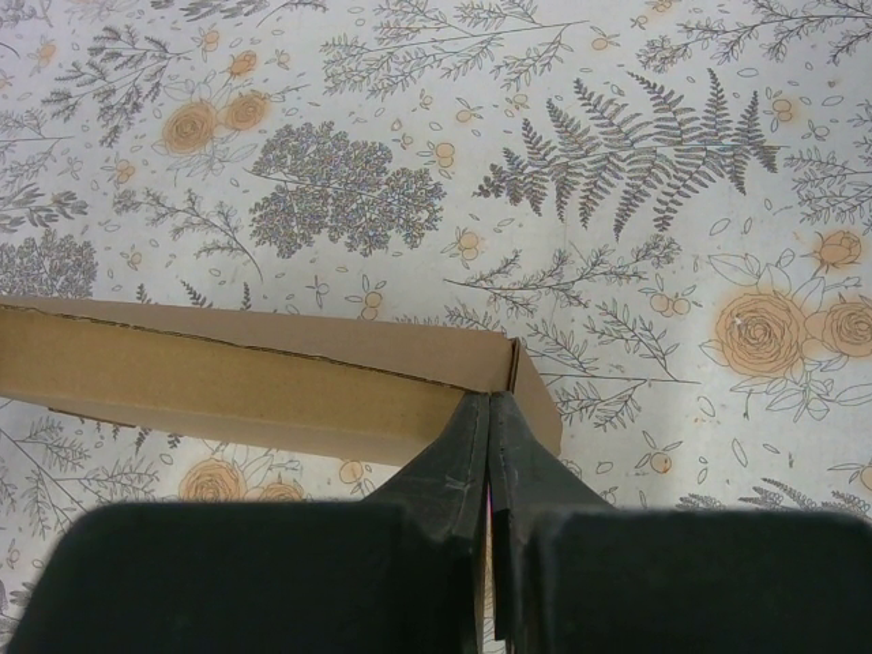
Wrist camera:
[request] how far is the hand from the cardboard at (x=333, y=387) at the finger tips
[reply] 4.7 centimeters
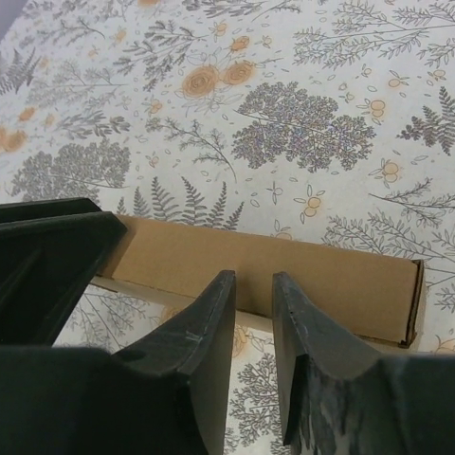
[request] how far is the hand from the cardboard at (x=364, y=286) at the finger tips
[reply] 4.0 centimeters
